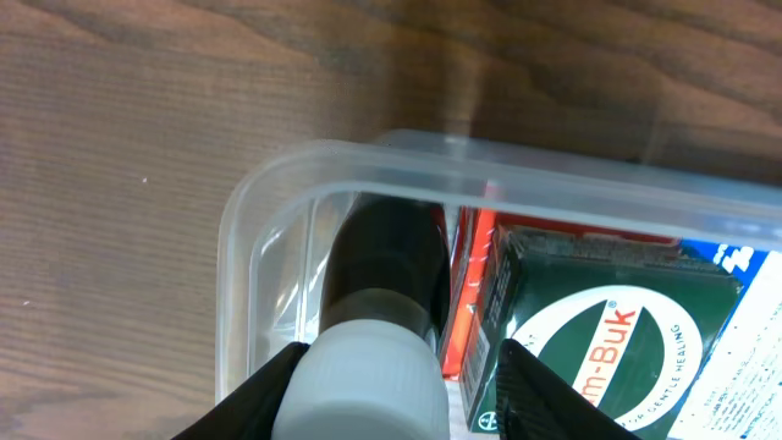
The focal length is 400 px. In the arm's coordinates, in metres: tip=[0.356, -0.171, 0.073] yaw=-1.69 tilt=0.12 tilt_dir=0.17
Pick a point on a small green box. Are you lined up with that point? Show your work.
Small green box: pixel (612, 304)
Going straight down, the gripper lands at: (398, 233)
Gap right in the picture: about 0.059 m
Gap up in the picture: about 0.007 m (measured parallel to the ground, though from here the point appears below the landing spot)
Picture right, in the arm's axes = (cos(yaw), sin(yaw)) = (cos(-1.69), sin(-1.69)) = (-0.119, -0.993)
Picture up, in the arm's axes = (-sin(yaw), cos(yaw)) = (0.993, -0.119)
Move = gap right * picture right + gap up * picture up = 0.059 * (-0.119, -0.993) + 0.007 * (0.993, -0.119) = (0.000, -0.059) m
Target = tip + move = (0.356, -0.171) + (0.000, -0.059) = (0.356, -0.230) m
Length of the move = sqrt(0.000^2 + (-0.059)^2) = 0.059 m
Lined up (within 0.02 m)? 0.059 >= 0.02, so no
